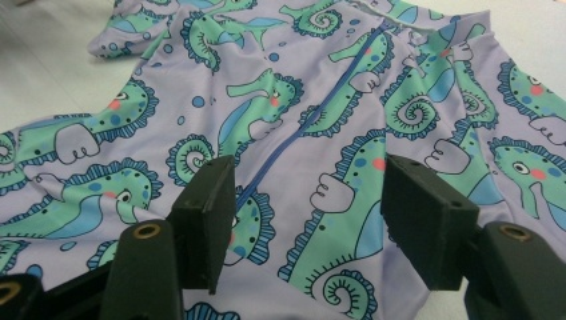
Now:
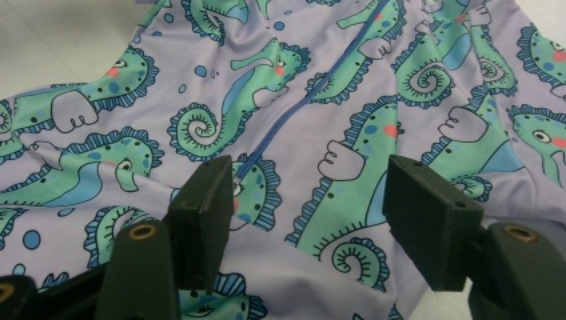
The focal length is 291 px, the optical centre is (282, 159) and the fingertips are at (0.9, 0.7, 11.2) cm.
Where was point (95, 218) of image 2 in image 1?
[96, 252]
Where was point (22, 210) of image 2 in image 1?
[24, 242]
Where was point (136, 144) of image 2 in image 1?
[136, 175]
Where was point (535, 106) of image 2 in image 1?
[515, 138]
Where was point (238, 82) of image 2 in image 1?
[234, 112]
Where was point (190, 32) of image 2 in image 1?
[187, 60]
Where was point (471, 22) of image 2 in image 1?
[455, 57]
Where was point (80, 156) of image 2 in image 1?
[82, 188]
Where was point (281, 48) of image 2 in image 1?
[276, 79]
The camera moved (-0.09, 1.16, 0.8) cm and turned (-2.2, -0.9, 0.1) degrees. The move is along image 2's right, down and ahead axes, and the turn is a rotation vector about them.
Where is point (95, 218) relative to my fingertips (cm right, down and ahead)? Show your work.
Match in image 1: (96, 252)
Lens distortion: small
Corrected for the turn = (96, 252) rotated by (2.2, 0.9, -0.1) degrees = (105, 239)
Disparity in y = 239 - 218 = 21 px
Pixels from centre = 239 - 159 = 80 px
Depth = (focal length × move down - pixels from centre × move ahead) / disparity = (291 × 1.16 - 80 × 0.8) / 21 = (337.56 - 64) / 21 = 273.56 / 21 = 13.0 cm
Right of the camera = (x - centre x) × depth / focal length = (95 - 282) × 13.0 / 291 = -8.4 cm
Down from the camera = (y - centre y) × depth / focal length = (218 - 159) × 13.0 / 291 = 2.6 cm
From the fingertips = (right, down, depth) - fingertips = (-8.4, 2.6, 13.0) - (0.9, 0.7, 11.2) = (-9.3, 1.9, 1.8) cm
Would the fingertips close on that exact spot? no
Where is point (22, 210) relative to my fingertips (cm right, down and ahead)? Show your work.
Match in image 1: (24, 242)
Lens distortion: small, but the parallax is too slight for a reliable depth
Depth ≈ 12.9 cm
Right of the camera ≈ -11.7 cm
Down from the camera ≈ 2.3 cm
From the fingertips = (right, down, depth) - fingertips = (-11.7, 2.3, 12.9) - (0.9, 0.7, 11.2) = (-12.6, 1.6, 1.7) cm
Would the fingertips close on that exact spot? no
